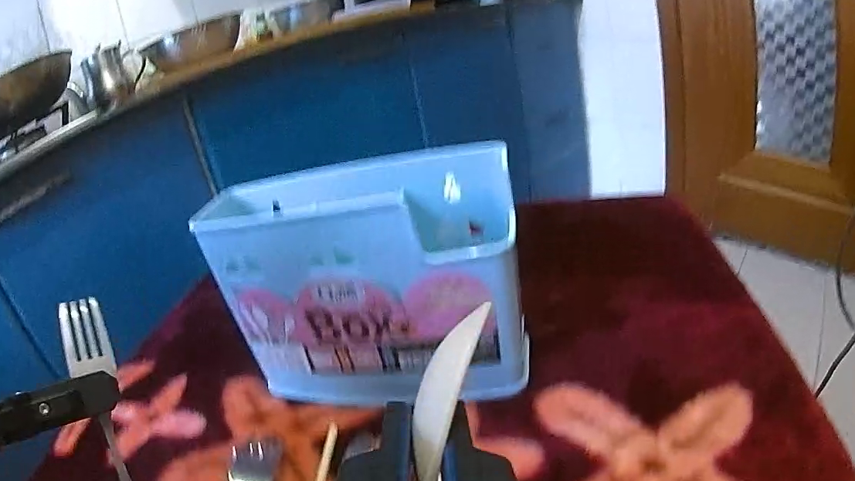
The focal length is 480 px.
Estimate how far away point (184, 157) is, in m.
0.650
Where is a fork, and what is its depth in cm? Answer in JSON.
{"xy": [84, 334], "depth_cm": 18.7}
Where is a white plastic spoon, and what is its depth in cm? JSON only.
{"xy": [449, 369], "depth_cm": 11.6}
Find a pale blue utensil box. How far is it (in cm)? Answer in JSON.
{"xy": [372, 270], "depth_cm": 25.1}
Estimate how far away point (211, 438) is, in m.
0.298
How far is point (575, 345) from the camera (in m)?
0.317
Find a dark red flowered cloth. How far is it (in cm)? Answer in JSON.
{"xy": [651, 299], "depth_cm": 33.8}
